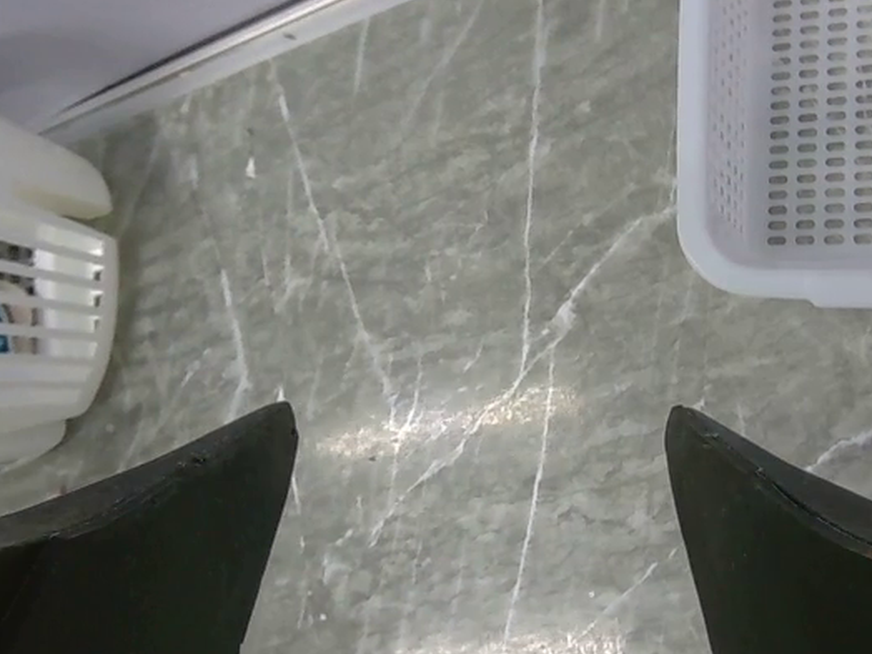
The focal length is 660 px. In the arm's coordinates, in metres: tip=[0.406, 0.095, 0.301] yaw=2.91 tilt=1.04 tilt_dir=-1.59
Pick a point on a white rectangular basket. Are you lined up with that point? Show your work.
White rectangular basket: pixel (847, 165)
Spot straight below the gripper: (650, 424)
Gap right in the image ≈ 0.122 m
Gap up in the image ≈ 0.154 m
Image right, in the arm's axes = (cos(yaw), sin(yaw)) = (cos(2.91), sin(2.91)) = (-0.973, 0.230)
Image up, in the arm's axes = (-sin(yaw), cos(yaw)) = (-0.230, -0.973)
Move = gap right · image right + gap up · image up = 0.122 · (-0.973, 0.230) + 0.154 · (-0.230, -0.973) = (-0.154, -0.122) m
Goal = tip + move = (0.406, 0.095) + (-0.154, -0.122) = (0.252, -0.027) m
Distance to move = √((-0.154)² + (-0.122)²) = 0.196 m
Lined up (within 0.02 m)? 0.196 ≥ 0.02, so no
